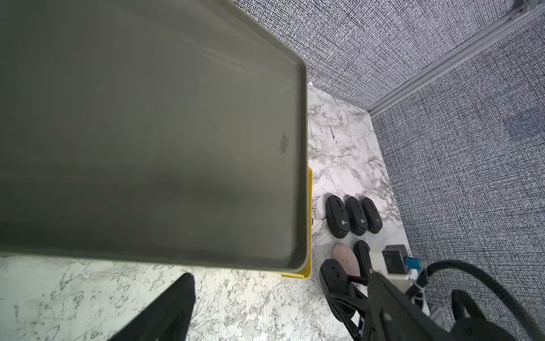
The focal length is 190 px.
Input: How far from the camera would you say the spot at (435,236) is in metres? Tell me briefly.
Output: Depth: 0.630 m.
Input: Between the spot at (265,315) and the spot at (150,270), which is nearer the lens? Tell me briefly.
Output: The spot at (150,270) is the nearer one.
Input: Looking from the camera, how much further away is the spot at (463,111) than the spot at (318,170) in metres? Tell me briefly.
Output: That's about 0.110 m.
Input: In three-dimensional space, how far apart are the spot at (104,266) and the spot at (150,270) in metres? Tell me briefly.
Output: Just about 0.048 m.
